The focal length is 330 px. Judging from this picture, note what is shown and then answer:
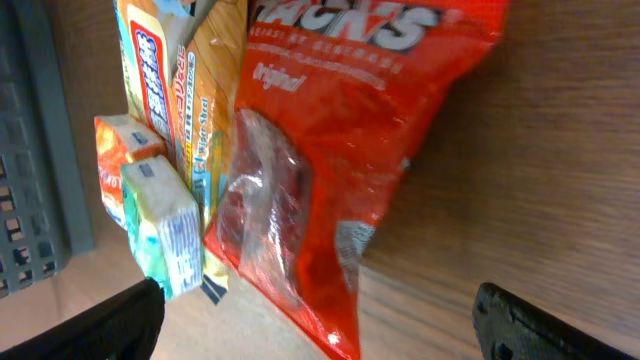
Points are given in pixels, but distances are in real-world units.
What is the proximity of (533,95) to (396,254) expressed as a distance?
8.0 cm

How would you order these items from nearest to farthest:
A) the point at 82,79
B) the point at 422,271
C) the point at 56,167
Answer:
the point at 422,271
the point at 82,79
the point at 56,167

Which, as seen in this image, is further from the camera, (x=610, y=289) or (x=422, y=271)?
(x=422, y=271)

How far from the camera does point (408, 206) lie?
0.440 feet

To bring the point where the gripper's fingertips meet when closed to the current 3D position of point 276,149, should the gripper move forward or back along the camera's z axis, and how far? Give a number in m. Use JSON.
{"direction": "forward", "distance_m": 0.020}

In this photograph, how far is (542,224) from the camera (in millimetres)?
105

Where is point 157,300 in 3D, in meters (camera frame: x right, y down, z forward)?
(-0.046, 0.035, 0.093)

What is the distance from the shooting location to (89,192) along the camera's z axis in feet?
1.325

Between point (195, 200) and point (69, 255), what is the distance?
0.362 meters

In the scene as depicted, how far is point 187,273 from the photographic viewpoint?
0.195 meters

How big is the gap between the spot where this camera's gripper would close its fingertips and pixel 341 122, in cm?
5.3

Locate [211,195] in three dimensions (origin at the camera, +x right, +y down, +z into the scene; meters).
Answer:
(-0.058, 0.009, 0.180)

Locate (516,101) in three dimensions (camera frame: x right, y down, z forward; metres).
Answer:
(0.063, -0.025, 0.102)

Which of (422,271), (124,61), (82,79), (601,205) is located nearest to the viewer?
(601,205)

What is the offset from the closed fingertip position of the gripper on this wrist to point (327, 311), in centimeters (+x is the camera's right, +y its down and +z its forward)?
(0.4, 1.4, 2.4)

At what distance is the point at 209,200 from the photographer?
0.180 m

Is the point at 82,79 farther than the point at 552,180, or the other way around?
the point at 82,79

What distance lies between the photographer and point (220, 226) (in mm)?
160

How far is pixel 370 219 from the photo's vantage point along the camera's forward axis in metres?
0.107

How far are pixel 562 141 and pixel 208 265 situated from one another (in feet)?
0.646

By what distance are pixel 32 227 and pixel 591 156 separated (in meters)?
0.504

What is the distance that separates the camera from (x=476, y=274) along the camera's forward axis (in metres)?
0.122

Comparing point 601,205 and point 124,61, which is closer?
point 601,205

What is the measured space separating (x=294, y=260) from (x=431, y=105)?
70mm

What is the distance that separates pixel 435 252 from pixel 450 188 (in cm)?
2.8

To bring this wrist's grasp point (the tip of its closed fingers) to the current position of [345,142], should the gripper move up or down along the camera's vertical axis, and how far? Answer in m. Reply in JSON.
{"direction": "up", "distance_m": 0.046}

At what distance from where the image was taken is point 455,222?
12.3 cm
